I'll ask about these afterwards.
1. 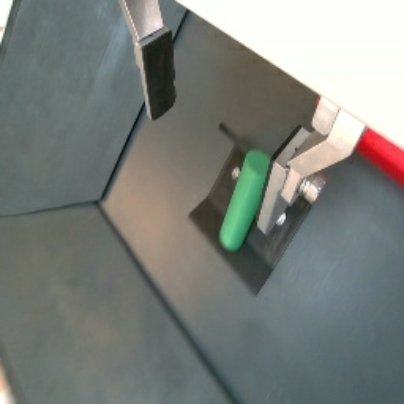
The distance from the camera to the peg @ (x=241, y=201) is 27.5 centimeters.
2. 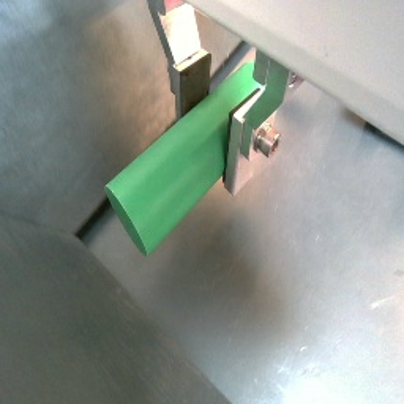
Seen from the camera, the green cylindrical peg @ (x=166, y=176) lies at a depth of 11.9 centimeters.
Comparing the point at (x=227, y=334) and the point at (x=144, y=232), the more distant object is the point at (x=227, y=334).
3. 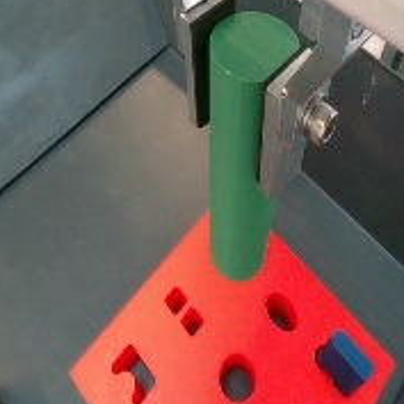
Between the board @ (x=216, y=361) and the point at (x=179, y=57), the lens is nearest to the board @ (x=216, y=361).
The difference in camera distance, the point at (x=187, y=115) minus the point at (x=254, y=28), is 40.7 centimeters.
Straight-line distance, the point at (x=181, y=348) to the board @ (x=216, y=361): 3.6 centimeters.
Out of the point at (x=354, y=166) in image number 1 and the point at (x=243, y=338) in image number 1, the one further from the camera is the point at (x=243, y=338) in image number 1.
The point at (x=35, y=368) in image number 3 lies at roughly 40.7 centimeters from the camera.
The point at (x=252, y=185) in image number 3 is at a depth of 15.0 centimeters.
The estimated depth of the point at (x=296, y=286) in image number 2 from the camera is 15.5 centimeters.
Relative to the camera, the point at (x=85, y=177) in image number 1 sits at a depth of 44.3 centimeters.
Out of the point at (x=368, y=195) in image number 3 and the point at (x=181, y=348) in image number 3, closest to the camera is the point at (x=181, y=348) in image number 3.
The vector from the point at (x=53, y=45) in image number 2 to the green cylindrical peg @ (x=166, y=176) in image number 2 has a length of 11.0 centimeters.
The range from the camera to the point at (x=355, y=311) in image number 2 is 14.8 centimeters.
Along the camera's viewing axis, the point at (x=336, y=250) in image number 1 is 29.5 centimeters out.
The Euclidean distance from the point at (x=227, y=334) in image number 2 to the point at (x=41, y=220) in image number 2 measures 12.3 centimeters.
